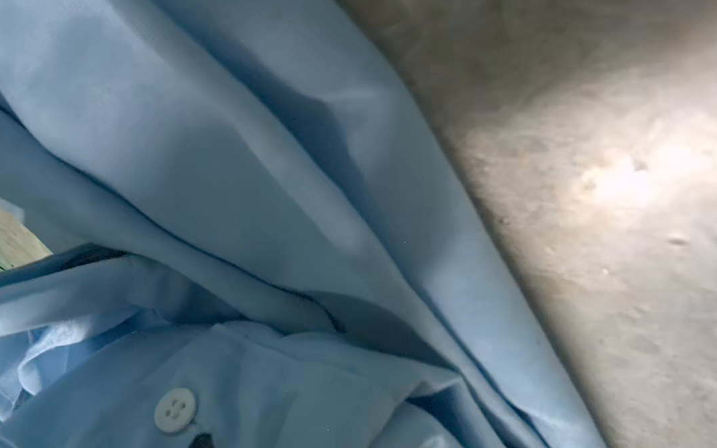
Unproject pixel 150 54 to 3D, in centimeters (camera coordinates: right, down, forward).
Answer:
(-3.9, -3.0, 7.8)

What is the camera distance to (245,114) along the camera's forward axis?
81 millimetres

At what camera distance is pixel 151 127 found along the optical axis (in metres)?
0.090

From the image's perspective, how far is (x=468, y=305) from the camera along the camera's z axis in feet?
0.327

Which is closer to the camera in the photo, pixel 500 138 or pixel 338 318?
pixel 500 138

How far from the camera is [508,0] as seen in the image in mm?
69

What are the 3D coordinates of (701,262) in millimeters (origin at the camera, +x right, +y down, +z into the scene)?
(56, 6, 87)

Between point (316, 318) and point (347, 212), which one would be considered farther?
point (316, 318)

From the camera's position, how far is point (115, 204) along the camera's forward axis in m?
0.110

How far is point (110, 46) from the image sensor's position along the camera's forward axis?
0.080 meters

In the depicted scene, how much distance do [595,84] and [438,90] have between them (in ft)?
0.076

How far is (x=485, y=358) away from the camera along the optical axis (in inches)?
4.20

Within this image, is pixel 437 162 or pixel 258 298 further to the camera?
pixel 258 298

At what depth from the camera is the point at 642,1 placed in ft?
0.208

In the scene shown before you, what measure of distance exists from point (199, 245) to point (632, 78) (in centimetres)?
8.9

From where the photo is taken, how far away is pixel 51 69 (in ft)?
0.294

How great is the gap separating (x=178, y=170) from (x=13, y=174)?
63 millimetres

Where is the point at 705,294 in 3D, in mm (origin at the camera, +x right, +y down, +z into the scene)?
(59, 11, 91)

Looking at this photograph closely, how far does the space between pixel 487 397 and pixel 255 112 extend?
0.259ft

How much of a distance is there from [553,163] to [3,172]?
0.141 metres

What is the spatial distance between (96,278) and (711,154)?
0.122m
